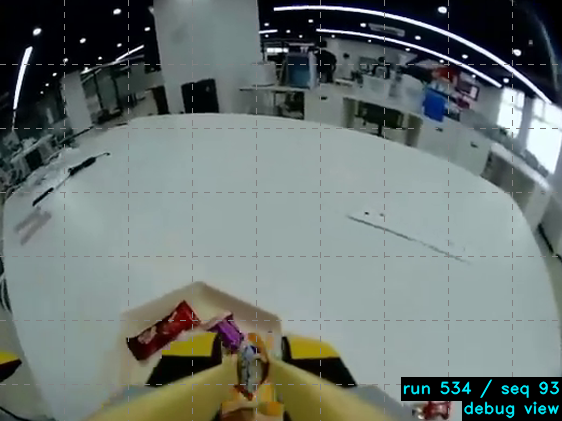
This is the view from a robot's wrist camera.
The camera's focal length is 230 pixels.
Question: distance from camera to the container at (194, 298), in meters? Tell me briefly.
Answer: Somewhere near 0.26 metres.

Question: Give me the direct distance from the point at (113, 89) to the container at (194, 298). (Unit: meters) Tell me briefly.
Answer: Roughly 6.45 metres in a straight line.

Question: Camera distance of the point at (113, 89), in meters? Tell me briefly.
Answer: Roughly 4.00 metres.

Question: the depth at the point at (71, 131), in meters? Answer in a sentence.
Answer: That's 3.46 metres.

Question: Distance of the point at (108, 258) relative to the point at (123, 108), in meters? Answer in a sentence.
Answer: It comes to 6.21 metres.

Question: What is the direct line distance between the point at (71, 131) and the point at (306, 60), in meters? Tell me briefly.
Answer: approx 5.41 metres

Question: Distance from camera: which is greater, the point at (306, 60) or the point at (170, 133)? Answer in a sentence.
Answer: My answer is the point at (306, 60).

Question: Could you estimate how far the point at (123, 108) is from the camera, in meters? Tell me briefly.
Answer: 4.45 metres or so.

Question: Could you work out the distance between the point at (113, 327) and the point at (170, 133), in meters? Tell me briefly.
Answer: About 0.88 metres, straight-line.

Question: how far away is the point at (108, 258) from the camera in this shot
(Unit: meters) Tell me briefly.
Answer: Roughly 0.32 metres.

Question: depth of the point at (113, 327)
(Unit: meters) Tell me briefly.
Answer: Close to 0.22 metres.

